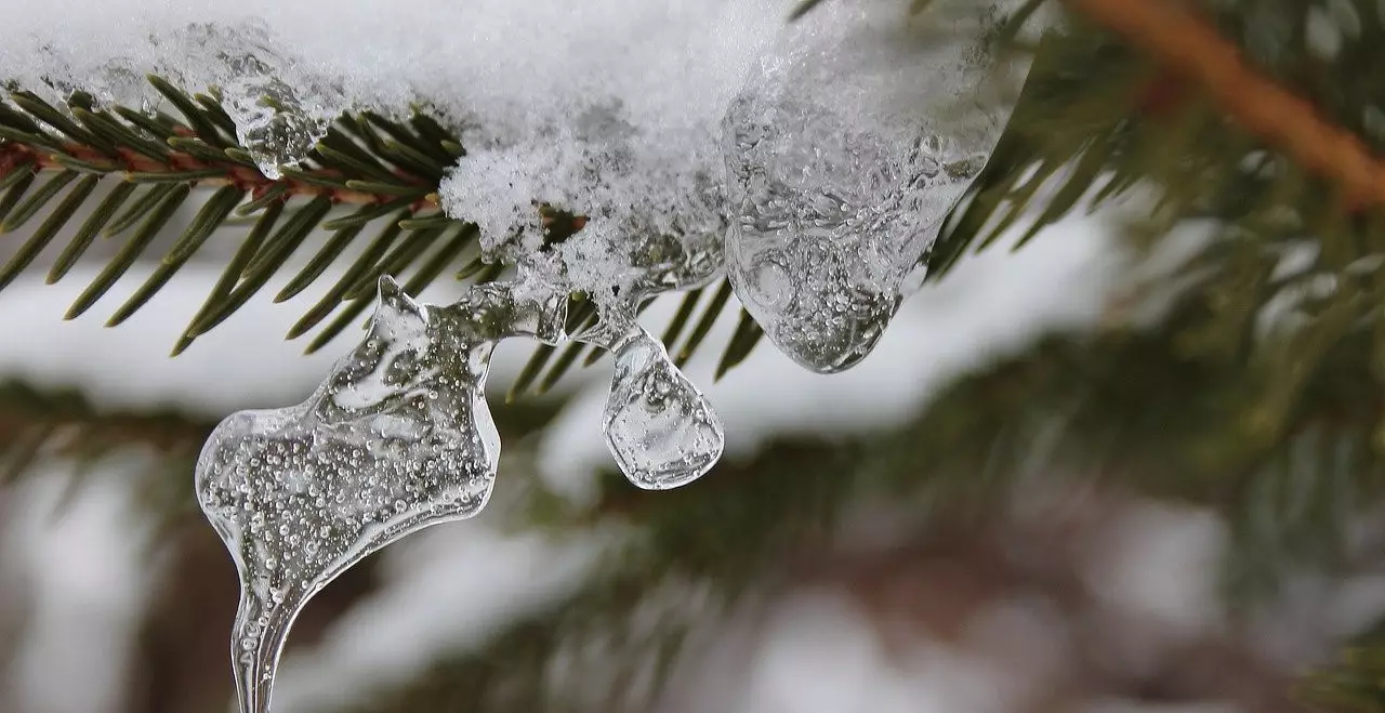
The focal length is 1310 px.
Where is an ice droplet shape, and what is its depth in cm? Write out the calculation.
Position in the image: (658, 417)
Endpoints: (627, 335), (683, 485)
Size in the image = √((683 − 627)² + (485 − 335)²) = 160 px
True size ≈ 1.6 cm
Depth = focal length × true size / size in the image = 1310 × 1.6 / 160 = 13.1 cm
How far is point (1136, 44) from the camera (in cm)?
11.4
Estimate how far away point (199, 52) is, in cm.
12.2
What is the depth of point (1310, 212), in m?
0.130
